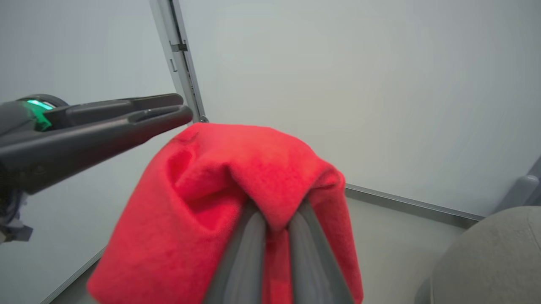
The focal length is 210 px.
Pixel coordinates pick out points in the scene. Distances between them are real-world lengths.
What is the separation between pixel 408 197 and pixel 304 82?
1.509ft

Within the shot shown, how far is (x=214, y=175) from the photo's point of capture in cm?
8.5

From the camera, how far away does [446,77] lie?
0.43 meters

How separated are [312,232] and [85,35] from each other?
57.2 centimetres

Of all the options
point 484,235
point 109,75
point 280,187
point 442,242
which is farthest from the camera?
point 442,242

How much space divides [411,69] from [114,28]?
66.3cm

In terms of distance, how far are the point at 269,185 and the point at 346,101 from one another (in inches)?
20.74

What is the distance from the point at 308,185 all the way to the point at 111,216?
0.63 metres

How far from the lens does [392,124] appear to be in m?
0.53

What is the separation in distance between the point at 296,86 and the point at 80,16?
49.7 centimetres

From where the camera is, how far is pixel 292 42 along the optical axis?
0.53 metres

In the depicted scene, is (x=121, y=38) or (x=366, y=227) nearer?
(x=121, y=38)

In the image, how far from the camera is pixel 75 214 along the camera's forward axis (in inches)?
17.74

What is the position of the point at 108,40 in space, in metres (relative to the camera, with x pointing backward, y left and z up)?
(-0.438, 0.356, 0.244)

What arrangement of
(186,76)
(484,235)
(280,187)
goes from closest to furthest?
(280,187) < (484,235) < (186,76)

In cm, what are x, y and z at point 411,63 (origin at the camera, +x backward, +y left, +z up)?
(-44.2, -30.8, 19.3)

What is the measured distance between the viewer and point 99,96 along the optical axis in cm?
44.6

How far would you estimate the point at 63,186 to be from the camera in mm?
420

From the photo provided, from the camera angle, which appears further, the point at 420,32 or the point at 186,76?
the point at 186,76

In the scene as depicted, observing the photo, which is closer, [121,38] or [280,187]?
[280,187]

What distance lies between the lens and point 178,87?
63.0cm

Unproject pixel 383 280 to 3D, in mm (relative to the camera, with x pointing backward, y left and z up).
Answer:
(-498, -279, -318)

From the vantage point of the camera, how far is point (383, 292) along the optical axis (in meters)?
0.47
